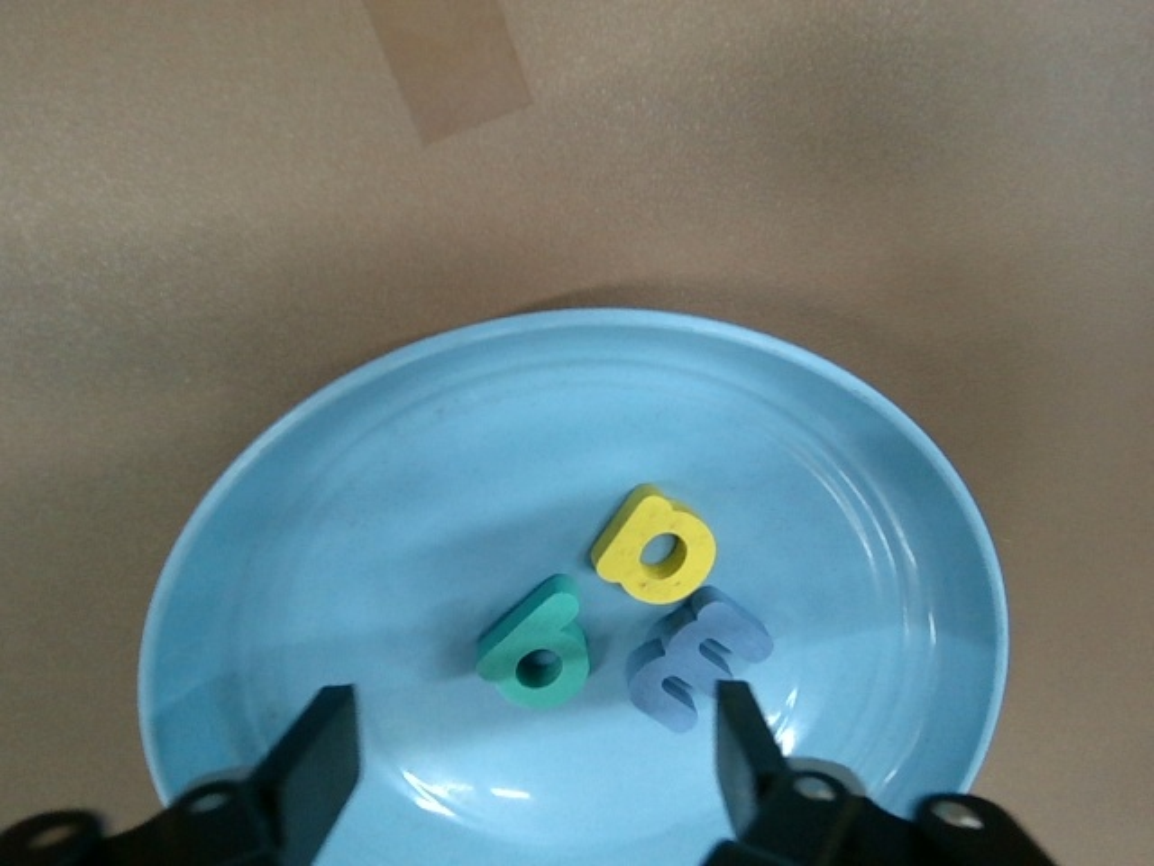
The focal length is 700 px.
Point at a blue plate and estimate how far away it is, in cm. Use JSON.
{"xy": [359, 525], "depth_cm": 15.9}
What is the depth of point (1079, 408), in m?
0.171
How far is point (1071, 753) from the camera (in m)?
0.210
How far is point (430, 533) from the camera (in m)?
0.163
